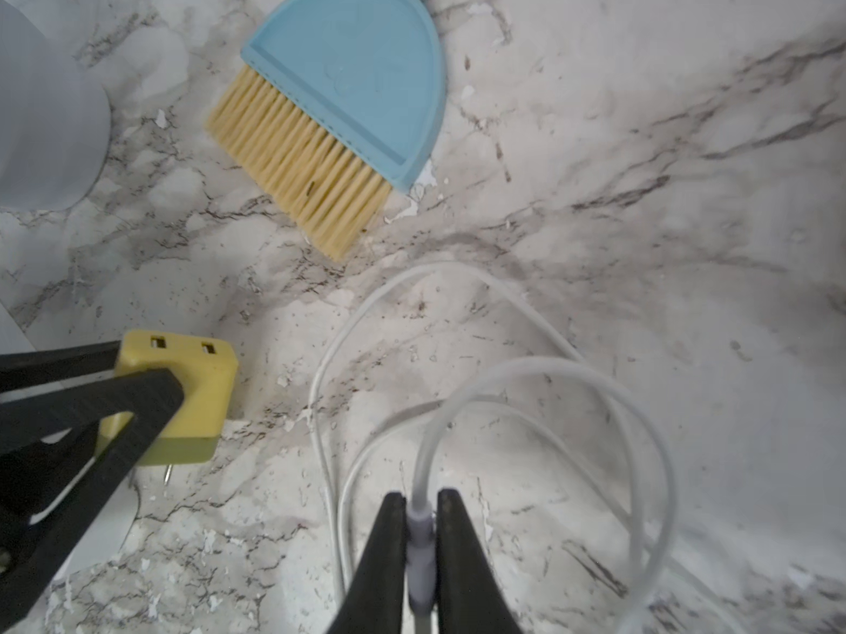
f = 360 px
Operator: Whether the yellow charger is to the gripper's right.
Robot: nope
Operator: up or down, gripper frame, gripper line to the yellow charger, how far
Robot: up by 1.6 cm
